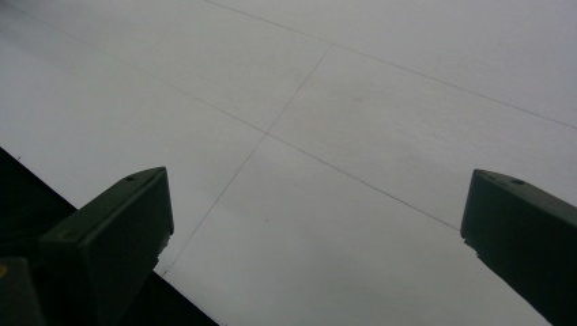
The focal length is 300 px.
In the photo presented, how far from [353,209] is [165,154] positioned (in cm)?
13.3

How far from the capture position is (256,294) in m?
0.16

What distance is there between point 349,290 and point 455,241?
64 mm

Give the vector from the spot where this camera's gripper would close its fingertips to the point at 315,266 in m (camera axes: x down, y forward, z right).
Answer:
(0.051, 0.051, 0.006)

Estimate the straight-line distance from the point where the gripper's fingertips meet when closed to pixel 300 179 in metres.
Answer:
0.07

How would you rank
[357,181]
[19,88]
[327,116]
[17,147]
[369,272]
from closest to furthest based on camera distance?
1. [369,272]
2. [357,181]
3. [327,116]
4. [17,147]
5. [19,88]

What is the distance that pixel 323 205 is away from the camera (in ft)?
0.58

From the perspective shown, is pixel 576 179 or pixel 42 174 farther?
pixel 42 174

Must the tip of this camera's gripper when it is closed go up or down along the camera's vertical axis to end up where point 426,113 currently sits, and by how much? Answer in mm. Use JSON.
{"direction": "up", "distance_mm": 39}

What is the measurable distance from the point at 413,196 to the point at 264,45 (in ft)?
0.53

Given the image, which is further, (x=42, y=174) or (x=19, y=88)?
(x=19, y=88)

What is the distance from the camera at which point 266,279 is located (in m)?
0.16

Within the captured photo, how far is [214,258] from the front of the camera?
17.2 centimetres

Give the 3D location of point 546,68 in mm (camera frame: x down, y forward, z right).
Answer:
(-63, 197, 174)

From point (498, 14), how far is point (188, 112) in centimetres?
24.6

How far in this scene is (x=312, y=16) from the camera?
9.73 inches

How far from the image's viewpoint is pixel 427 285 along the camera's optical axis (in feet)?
0.50

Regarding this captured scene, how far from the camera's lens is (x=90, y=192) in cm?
20.1

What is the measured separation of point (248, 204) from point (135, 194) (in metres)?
0.11

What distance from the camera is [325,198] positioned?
0.587ft

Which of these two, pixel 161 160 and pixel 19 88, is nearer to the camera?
pixel 161 160

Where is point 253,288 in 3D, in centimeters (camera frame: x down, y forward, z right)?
(7.0, 16.3, -1.9)

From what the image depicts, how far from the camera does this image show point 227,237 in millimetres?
177

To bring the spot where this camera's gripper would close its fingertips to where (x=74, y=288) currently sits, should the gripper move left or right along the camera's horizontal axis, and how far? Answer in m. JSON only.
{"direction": "left", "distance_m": 0.049}

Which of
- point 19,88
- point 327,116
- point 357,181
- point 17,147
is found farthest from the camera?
point 19,88

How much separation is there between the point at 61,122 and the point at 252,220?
17.8 centimetres

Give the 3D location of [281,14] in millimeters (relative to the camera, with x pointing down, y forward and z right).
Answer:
(-128, 253, -6)
